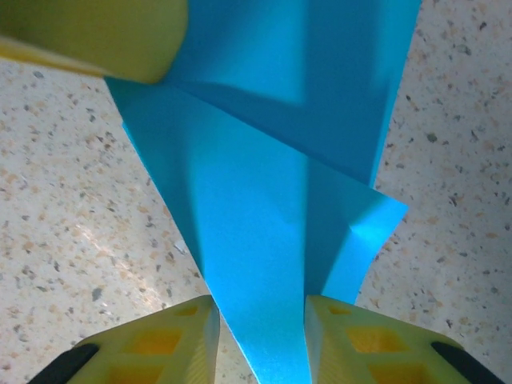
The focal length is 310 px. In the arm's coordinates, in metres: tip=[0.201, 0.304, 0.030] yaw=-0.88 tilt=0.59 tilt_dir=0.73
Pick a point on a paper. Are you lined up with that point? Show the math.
Paper: at (264, 223)
Spot straight below the gripper: (262, 308)
Gap right in the picture ≈ 0.001 m
Gap up in the picture ≈ 0.026 m
Picture right, in the arm's axes = (cos(yaw), sin(yaw)) = (cos(-0.88), sin(-0.88)) = (0.637, -0.771)
Picture up, in the arm's axes = (-sin(yaw), cos(yaw)) = (0.771, 0.637)
Move = gap right × picture right + gap up × picture up = 0.001 × (0.637, -0.771) + 0.026 × (0.771, 0.637) = (0.021, 0.016) m
Goal = tip + move = (0.201, 0.304) + (0.021, 0.016) = (0.222, 0.320) m
Distance to move = √(0.021² + 0.016²) = 0.026 m
Lined up (within 0.02 m)? 0.026 ≥ 0.02, so no
